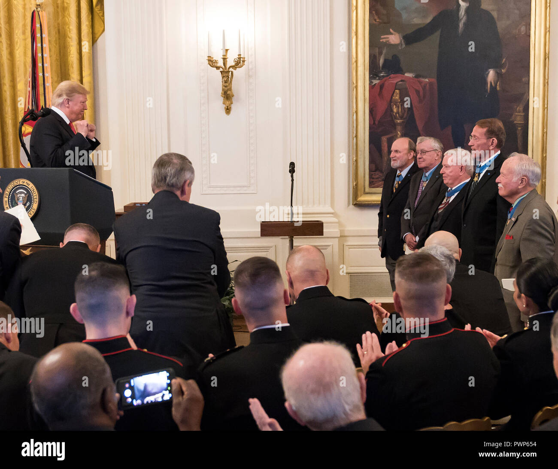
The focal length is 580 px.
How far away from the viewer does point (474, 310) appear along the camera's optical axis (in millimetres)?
2975

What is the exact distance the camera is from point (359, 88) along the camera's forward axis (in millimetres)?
6418

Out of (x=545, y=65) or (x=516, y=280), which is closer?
(x=516, y=280)

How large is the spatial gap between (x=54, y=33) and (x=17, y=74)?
0.59 metres

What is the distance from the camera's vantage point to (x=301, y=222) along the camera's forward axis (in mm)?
5691

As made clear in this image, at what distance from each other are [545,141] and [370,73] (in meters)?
2.10

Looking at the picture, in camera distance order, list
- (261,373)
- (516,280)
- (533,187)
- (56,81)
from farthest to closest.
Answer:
(56,81) → (533,187) → (516,280) → (261,373)

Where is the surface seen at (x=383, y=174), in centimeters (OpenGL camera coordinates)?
(117, 67, -652)

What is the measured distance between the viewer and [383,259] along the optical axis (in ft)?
21.7

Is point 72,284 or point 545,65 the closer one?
point 72,284

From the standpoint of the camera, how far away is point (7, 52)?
20.3 feet

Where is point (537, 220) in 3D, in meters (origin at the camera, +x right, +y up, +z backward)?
(1.65, 0.09, -3.70)

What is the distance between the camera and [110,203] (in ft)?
11.6

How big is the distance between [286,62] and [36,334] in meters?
4.55

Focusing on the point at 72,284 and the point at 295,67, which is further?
the point at 295,67

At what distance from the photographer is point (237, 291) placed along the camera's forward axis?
7.30ft

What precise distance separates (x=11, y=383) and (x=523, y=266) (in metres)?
2.12

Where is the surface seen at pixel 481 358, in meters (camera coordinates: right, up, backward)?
(0.74, -0.45, -2.12)

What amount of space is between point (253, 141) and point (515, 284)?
169 inches

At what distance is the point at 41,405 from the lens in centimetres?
151

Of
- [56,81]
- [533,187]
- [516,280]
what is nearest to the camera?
[516,280]

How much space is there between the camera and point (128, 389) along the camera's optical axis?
180cm

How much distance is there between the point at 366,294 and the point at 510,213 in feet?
9.31
